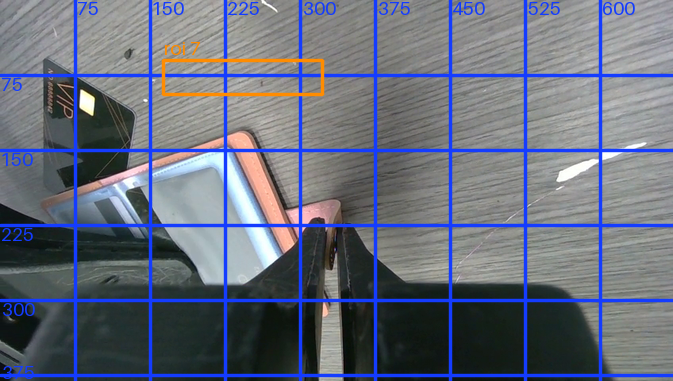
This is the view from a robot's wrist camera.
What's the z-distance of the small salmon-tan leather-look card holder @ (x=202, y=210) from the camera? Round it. Seen from the camera, the small salmon-tan leather-look card holder @ (x=202, y=210) lies at a depth of 0.17 metres.
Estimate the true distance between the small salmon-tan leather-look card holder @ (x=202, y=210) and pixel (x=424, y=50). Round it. The small salmon-tan leather-look card holder @ (x=202, y=210) and pixel (x=424, y=50) are 0.13 metres apart.
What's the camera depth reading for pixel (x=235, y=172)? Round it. In this image, the depth of pixel (x=235, y=172) is roughly 0.16 metres.
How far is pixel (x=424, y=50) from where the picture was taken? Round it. From the lens, pixel (x=424, y=50) is about 0.12 metres away.
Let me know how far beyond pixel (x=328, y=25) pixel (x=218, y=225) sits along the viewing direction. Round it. Relative to the camera, pixel (x=218, y=225) is deeper than pixel (x=328, y=25) by 0.05 metres.
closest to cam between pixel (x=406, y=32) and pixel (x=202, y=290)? Looking at pixel (x=406, y=32) and pixel (x=202, y=290), the camera sits closer to pixel (x=202, y=290).
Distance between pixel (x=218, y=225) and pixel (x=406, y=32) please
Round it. distance from pixel (x=218, y=225) to pixel (x=406, y=32) is roughly 0.12 metres
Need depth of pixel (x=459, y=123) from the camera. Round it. Measured from the camera, pixel (x=459, y=123) is 0.13 metres away.
